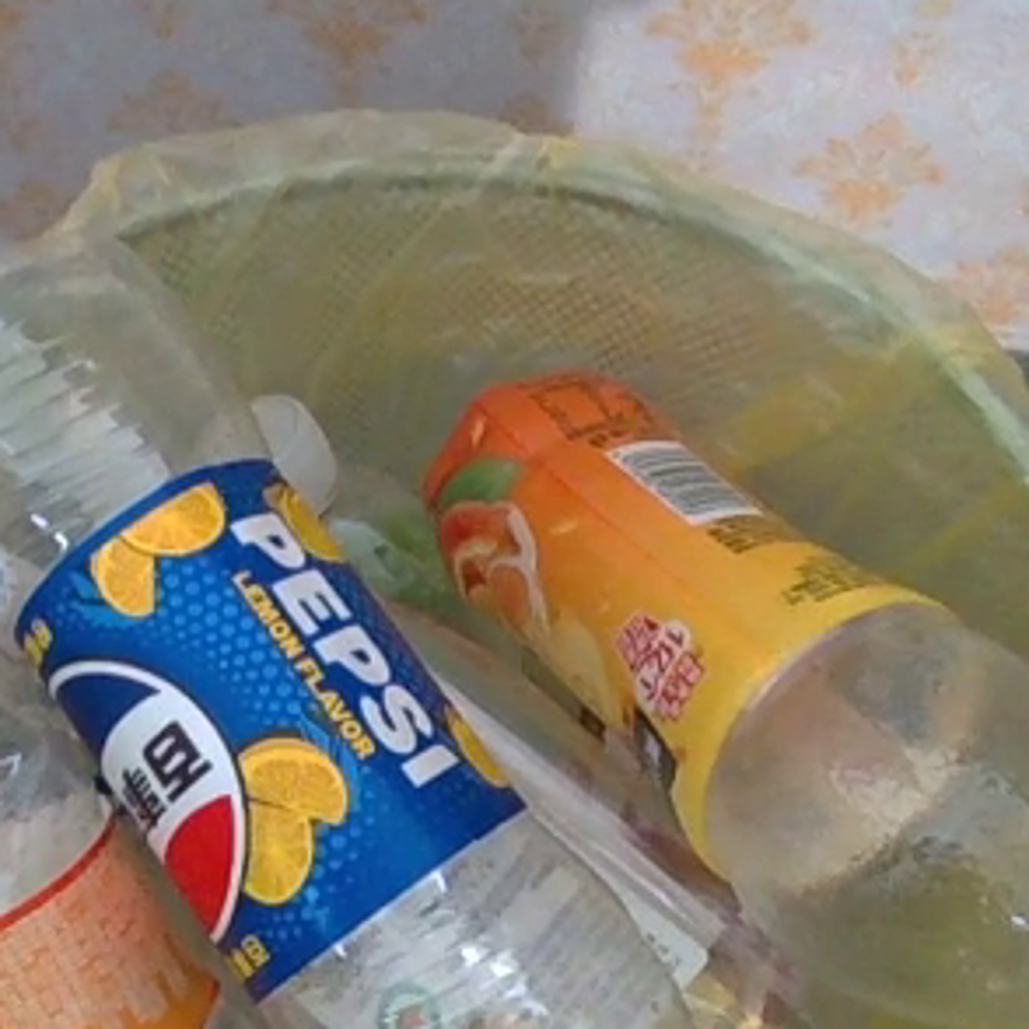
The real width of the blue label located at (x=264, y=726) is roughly 7.5 cm.
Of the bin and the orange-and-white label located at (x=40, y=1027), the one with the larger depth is the bin.
